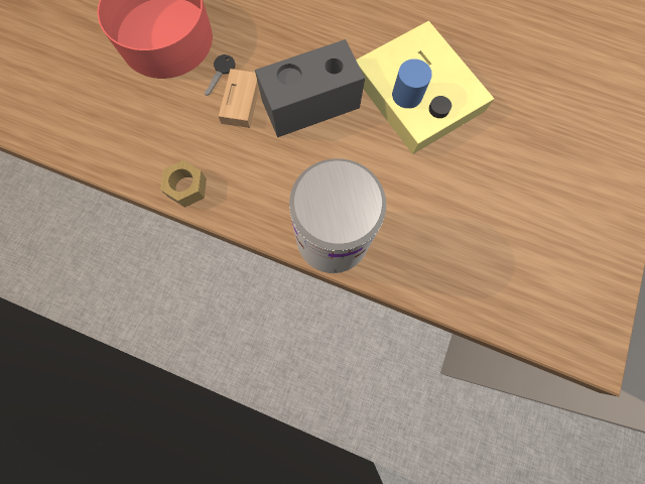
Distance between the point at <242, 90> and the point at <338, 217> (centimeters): 22 centimeters
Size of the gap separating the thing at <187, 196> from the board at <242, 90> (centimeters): 6 centimeters
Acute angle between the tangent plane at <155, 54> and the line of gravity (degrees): 0°
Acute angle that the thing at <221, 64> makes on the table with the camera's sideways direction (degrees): 74°
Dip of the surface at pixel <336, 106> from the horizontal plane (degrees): 90°
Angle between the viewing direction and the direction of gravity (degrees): 14°
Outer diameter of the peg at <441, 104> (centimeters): 2 centimeters
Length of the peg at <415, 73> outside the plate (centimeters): 3 centimeters
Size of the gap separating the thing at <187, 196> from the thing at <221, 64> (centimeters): 9 centimeters
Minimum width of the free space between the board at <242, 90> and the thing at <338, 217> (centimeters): 12 centimeters
